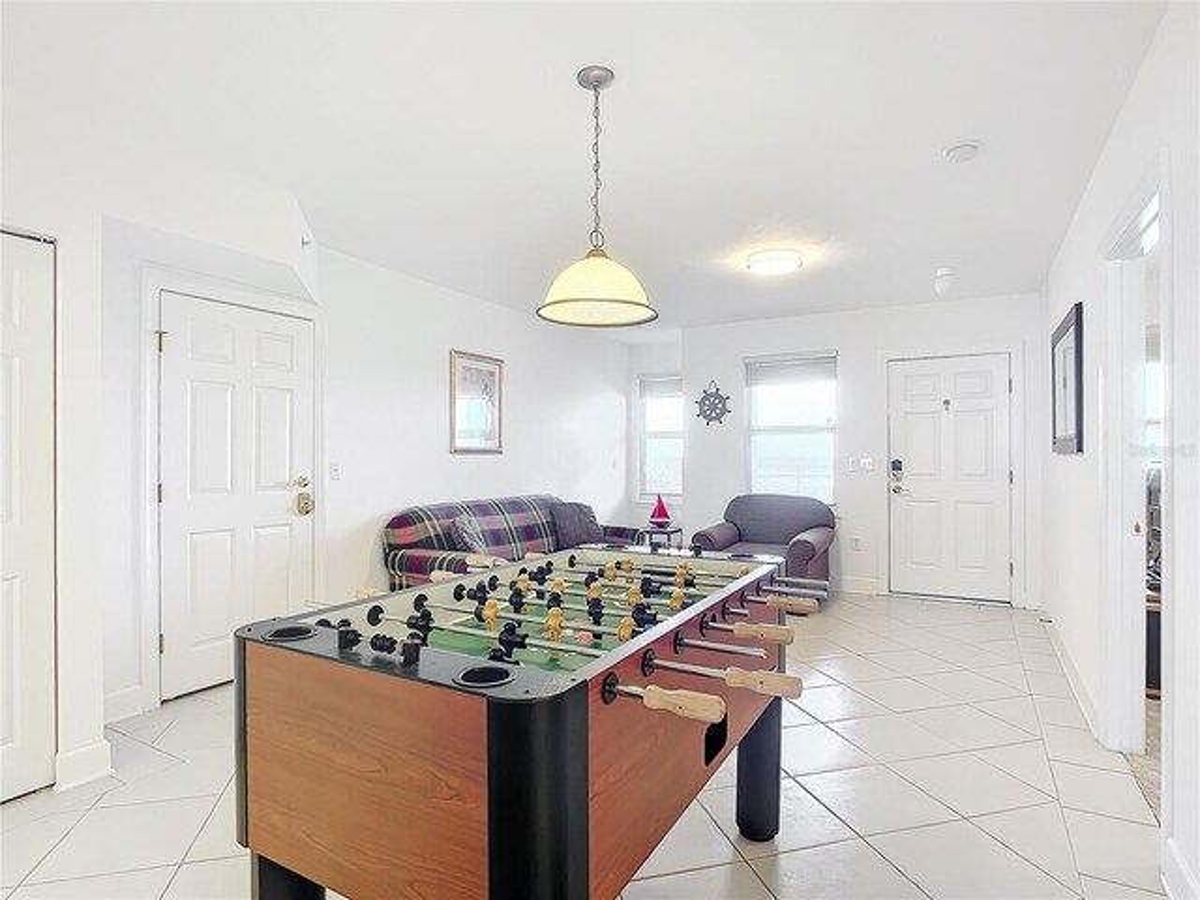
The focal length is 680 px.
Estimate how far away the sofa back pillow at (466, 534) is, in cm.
424.6
